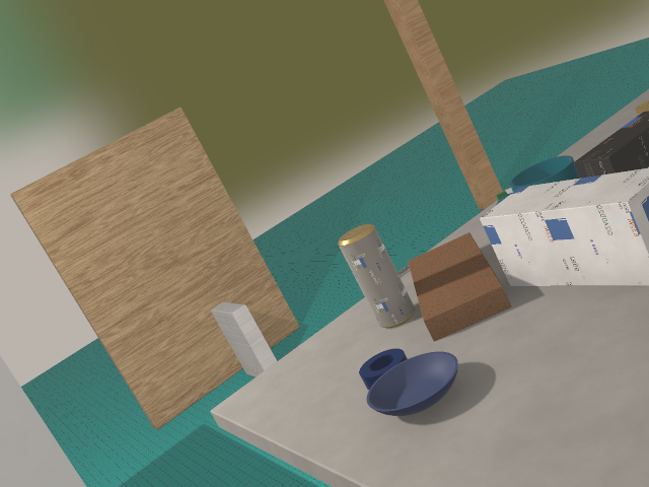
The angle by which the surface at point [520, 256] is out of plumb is 0 degrees.
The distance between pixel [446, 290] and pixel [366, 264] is 0.107 m.
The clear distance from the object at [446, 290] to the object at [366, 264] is 0.011 m.
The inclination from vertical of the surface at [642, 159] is 0 degrees.
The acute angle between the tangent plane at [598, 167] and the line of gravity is 0 degrees.
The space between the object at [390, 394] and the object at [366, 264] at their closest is 0.158 m.
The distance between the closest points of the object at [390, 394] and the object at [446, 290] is 0.072 m.
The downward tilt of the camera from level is 13 degrees.
